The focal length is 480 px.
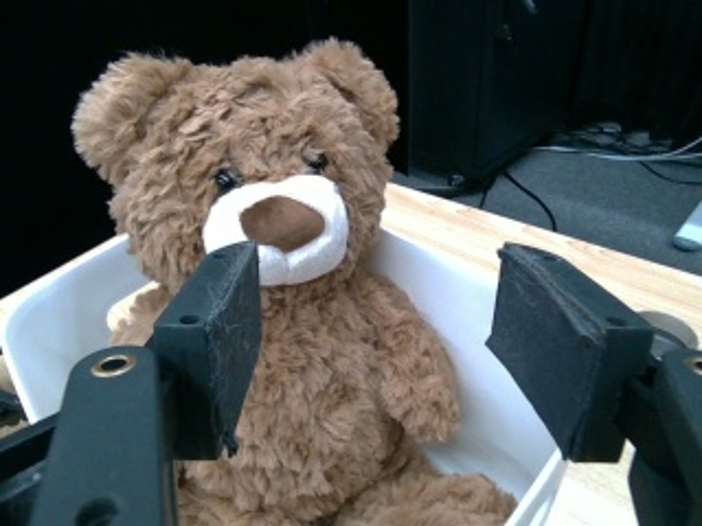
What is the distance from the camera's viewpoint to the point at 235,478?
0.719ft

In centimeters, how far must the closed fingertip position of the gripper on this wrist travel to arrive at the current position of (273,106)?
12.2

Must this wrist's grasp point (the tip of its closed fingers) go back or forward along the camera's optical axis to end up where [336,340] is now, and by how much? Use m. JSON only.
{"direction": "forward", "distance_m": 0.122}

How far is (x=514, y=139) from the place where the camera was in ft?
5.629

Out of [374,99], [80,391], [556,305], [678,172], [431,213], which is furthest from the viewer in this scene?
[678,172]

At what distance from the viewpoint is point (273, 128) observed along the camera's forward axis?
0.648 feet

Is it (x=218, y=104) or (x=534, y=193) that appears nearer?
(x=218, y=104)

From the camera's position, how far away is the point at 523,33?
145.1 cm

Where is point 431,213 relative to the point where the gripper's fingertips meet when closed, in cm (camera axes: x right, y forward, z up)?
(8.3, 42.1, 6.1)

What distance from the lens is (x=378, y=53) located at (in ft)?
4.258

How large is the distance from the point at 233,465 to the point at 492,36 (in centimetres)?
142.1

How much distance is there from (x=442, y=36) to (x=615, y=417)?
150.7 cm

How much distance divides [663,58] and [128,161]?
6.527ft

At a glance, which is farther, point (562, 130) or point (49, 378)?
point (562, 130)

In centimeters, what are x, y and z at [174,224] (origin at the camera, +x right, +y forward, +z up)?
(-7.5, 20.0, 1.6)

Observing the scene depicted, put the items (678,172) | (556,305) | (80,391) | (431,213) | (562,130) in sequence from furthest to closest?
(562,130) > (678,172) > (431,213) > (556,305) > (80,391)

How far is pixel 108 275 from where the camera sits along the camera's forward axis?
11.44 inches

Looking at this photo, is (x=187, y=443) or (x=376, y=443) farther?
(x=376, y=443)

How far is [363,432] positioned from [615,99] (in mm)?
2053

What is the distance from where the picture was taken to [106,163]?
0.211m

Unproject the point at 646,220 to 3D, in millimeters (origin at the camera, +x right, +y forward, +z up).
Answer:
(910, 1488, 132)

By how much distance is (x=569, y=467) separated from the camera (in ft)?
0.969

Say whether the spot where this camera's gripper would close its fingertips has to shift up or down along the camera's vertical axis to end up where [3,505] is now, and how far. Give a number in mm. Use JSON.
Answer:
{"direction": "down", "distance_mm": 25}

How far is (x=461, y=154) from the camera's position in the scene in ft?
5.310

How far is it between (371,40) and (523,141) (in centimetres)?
77.1

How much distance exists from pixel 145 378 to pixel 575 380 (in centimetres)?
6.5

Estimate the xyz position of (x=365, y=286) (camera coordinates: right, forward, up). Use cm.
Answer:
(0.8, 26.4, -1.3)
